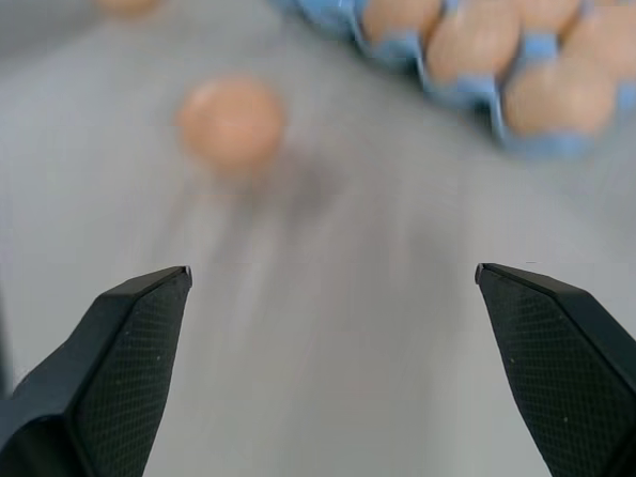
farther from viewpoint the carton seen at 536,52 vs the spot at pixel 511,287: the carton seen at 536,52
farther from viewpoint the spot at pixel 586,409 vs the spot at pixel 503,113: the spot at pixel 503,113
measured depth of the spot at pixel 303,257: 0.174 metres
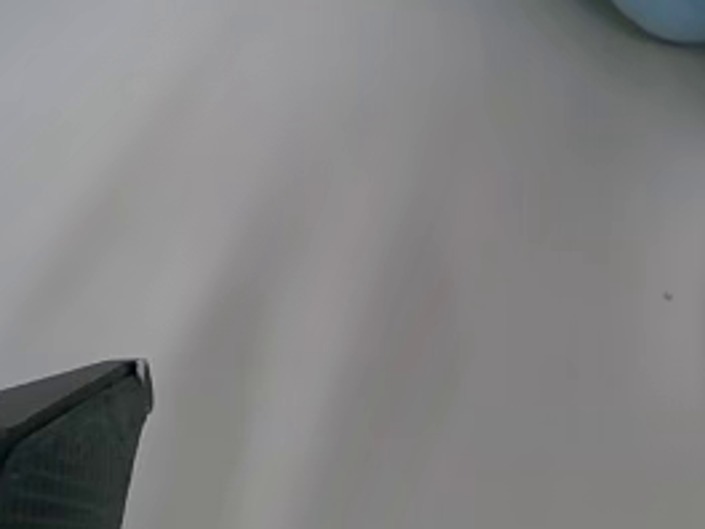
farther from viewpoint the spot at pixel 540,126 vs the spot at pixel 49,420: the spot at pixel 540,126
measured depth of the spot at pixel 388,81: 0.195 metres
